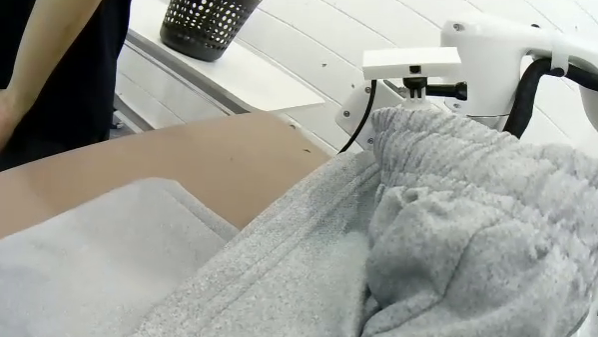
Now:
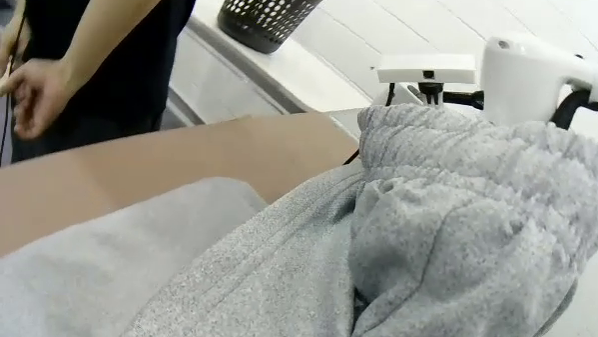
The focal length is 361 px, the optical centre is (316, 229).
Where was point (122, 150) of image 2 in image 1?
[59, 164]
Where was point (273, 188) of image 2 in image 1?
[208, 185]
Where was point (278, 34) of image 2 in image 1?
[219, 40]
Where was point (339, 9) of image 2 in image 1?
[286, 10]
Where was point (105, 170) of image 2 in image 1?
[42, 184]
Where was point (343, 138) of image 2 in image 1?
[288, 132]
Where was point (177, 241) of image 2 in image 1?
[107, 240]
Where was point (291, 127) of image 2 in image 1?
[230, 127]
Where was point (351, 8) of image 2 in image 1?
[298, 8]
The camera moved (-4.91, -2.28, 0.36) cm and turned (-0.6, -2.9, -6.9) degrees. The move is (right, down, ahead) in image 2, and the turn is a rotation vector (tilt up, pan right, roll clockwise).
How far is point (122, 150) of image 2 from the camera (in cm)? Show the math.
Match in image 1: (59, 164)
Lens distortion: too large to triangulate
Depth: about 29.7 cm
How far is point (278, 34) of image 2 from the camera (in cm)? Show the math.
Match in image 1: (219, 40)
Lens distortion: too large to triangulate
Depth: about 80.3 cm
